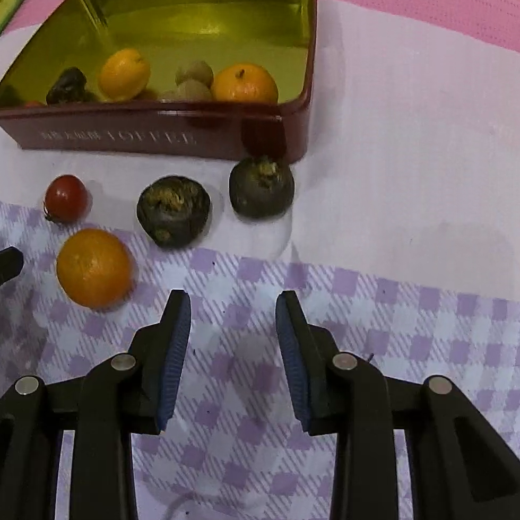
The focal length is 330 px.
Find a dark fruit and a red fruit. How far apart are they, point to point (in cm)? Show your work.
Dark fruit: pixel (173, 209), depth ≈ 16.1 cm
Red fruit: pixel (67, 198), depth ≈ 17.8 cm
Offset across the image ≈ 6.9 cm
Depth offset = 17.8 − 16.1 = 1.7 cm
Straight-line distance = √(offset across the image² + depth offset²) = √(6.9² + 1.7²) = 7.1 cm
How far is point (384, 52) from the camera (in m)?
0.214
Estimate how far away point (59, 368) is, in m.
0.158
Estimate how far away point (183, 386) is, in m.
0.148
